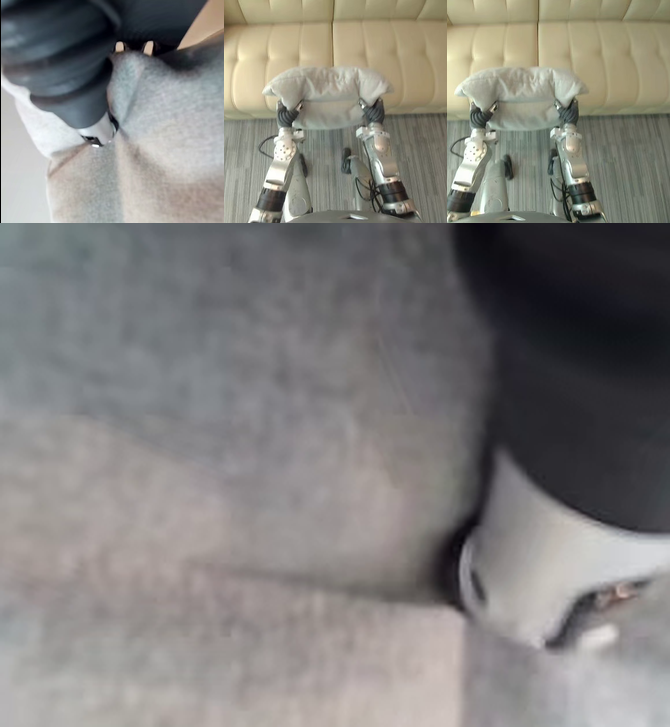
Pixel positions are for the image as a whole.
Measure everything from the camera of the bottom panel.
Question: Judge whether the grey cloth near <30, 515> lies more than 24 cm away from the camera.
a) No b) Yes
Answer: a

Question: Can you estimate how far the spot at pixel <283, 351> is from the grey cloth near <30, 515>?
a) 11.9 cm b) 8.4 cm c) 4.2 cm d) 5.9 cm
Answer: c

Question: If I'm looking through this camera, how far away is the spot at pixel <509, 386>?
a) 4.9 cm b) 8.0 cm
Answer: b

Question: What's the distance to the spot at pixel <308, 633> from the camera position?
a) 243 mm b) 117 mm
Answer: b

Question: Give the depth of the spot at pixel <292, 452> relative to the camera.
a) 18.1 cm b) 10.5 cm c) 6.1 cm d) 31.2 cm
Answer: b

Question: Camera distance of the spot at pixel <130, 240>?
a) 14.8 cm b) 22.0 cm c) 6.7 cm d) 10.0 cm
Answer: d

